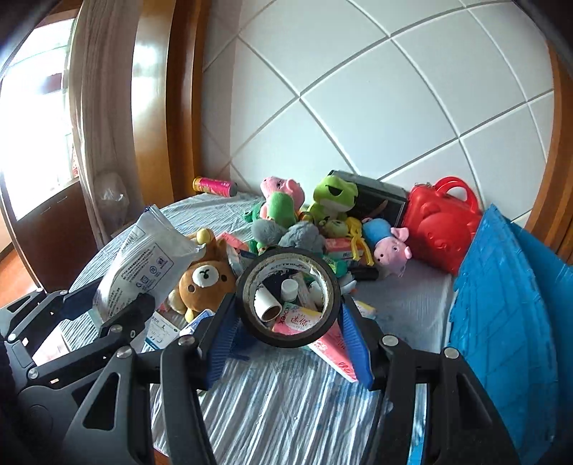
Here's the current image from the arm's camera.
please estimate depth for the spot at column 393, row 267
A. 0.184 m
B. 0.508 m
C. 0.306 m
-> B
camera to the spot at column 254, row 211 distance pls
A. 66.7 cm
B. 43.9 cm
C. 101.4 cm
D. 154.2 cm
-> A
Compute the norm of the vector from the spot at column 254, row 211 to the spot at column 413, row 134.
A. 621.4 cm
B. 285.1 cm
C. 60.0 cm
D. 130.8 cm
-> C
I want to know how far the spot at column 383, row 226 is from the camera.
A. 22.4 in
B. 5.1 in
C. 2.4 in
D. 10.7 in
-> A
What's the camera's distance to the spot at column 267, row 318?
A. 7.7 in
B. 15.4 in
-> B
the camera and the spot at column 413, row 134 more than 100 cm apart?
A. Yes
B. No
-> B
